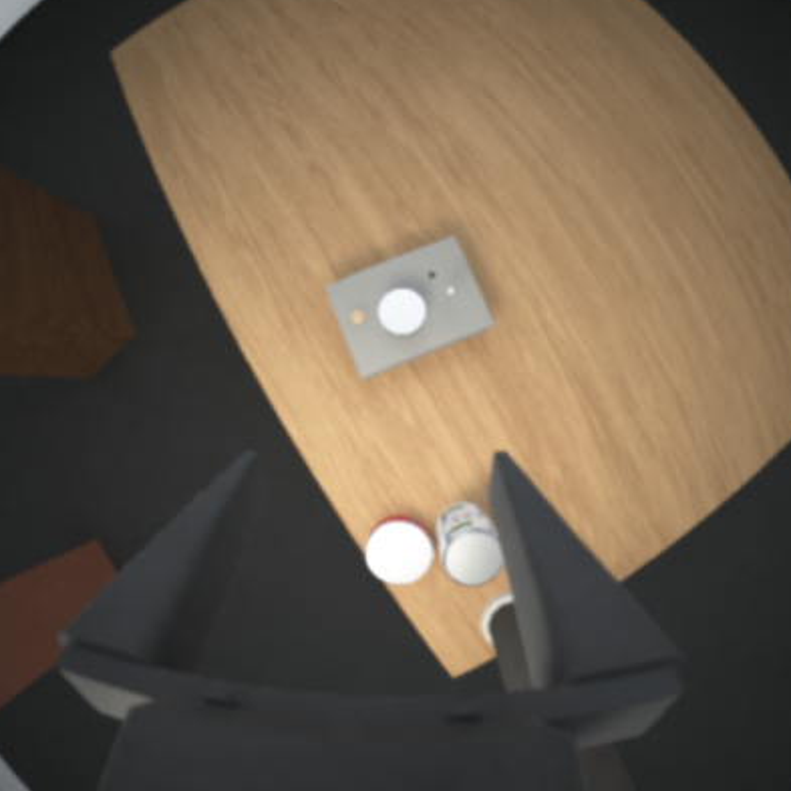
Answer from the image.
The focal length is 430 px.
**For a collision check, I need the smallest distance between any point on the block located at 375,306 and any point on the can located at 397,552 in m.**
roughly 0.175 metres

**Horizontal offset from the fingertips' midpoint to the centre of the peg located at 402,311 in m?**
roughly 0.120 metres

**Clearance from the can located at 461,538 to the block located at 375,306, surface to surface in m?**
roughly 0.186 metres

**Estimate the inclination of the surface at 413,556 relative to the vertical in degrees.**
roughly 90°

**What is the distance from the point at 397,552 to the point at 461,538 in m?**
roughly 0.120 metres

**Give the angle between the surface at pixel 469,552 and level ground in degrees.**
roughly 0°

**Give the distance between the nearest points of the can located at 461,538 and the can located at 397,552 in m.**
roughly 0.009 metres

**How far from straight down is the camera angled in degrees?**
roughly 3°

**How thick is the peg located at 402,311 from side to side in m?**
roughly 0.049 metres

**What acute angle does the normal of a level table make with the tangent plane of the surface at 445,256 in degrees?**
roughly 90°

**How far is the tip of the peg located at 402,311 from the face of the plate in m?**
roughly 0.029 metres

